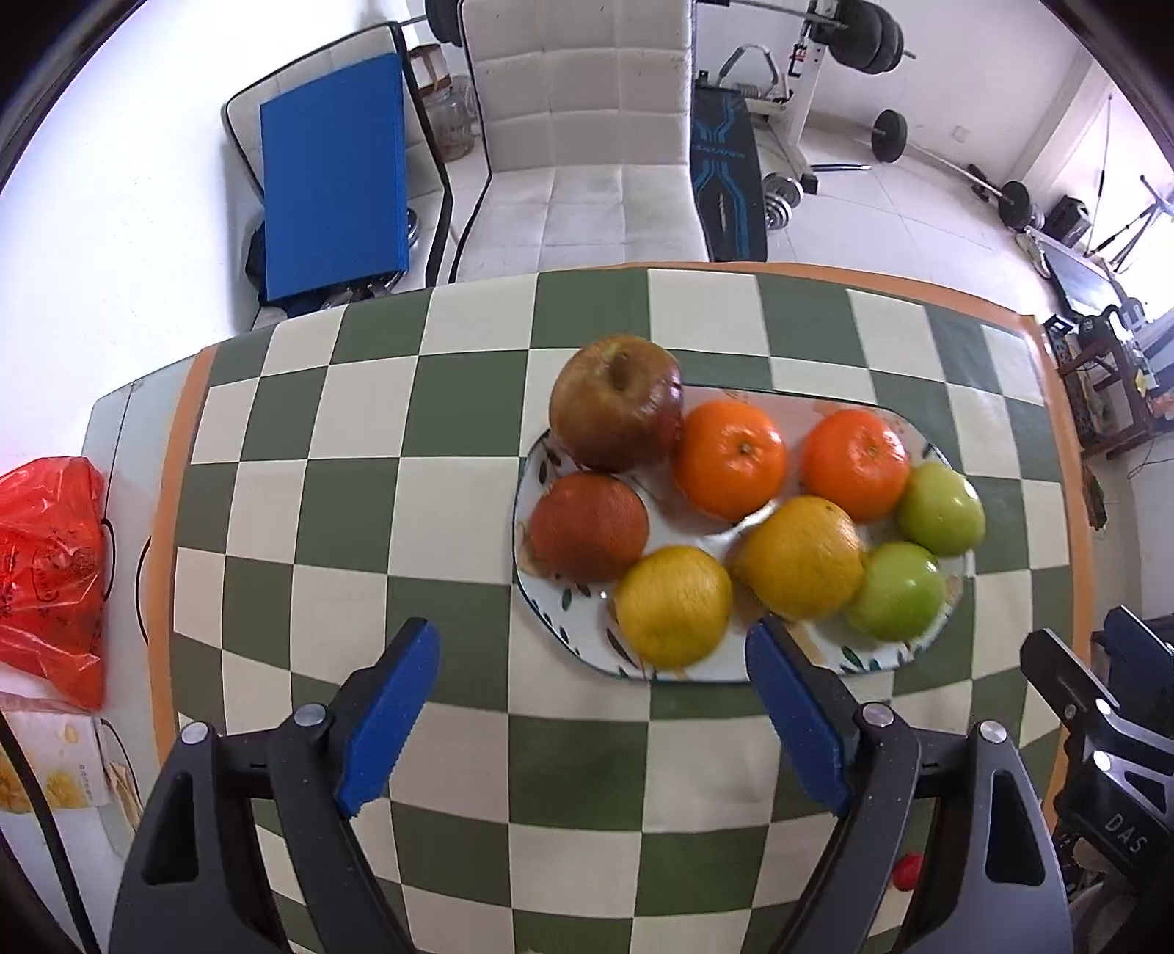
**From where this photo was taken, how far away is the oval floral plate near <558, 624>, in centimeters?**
~22.0 centimeters

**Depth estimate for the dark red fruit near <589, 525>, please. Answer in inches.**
~7.9 inches

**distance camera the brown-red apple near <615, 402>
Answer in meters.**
~0.191 meters

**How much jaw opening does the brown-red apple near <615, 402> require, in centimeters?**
~5.9 centimeters

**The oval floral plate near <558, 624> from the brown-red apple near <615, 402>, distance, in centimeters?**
~11.2 centimeters

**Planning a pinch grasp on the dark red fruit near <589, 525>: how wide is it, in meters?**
~0.055 meters

